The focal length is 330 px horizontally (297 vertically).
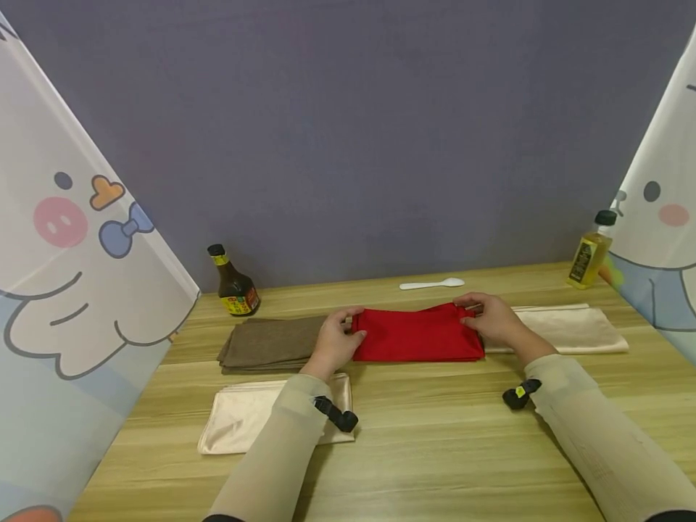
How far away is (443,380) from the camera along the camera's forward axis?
22.50 inches

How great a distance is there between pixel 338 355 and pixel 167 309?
44.7 cm

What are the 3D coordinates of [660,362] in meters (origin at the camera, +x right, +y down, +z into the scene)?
(0.532, 0.191, 0.532)

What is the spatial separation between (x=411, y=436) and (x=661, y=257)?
0.576 meters

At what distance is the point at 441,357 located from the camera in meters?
0.608

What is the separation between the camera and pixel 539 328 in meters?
0.626

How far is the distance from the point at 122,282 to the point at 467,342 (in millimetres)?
671

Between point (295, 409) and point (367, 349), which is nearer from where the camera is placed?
point (295, 409)

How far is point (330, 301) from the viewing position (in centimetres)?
76.8

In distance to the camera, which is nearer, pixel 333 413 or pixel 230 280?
pixel 333 413

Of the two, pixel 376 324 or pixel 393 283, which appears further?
pixel 393 283

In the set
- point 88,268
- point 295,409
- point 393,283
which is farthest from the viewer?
point 393,283

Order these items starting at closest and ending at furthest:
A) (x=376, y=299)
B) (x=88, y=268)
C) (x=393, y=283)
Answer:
(x=88, y=268)
(x=376, y=299)
(x=393, y=283)

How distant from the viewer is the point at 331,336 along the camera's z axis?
56.5 centimetres

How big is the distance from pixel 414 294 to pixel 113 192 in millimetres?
644

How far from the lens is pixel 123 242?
646 mm

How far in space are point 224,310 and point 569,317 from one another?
779mm

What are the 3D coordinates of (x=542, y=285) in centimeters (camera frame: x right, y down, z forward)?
(44.9, 6.1, 73.4)

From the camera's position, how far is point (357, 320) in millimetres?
666

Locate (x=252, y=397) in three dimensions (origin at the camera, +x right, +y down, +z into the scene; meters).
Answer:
(-0.171, 0.273, 0.599)

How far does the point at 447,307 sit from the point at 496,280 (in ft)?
0.639

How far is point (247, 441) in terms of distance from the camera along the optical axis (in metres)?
0.534

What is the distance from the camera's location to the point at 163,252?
29.55 inches
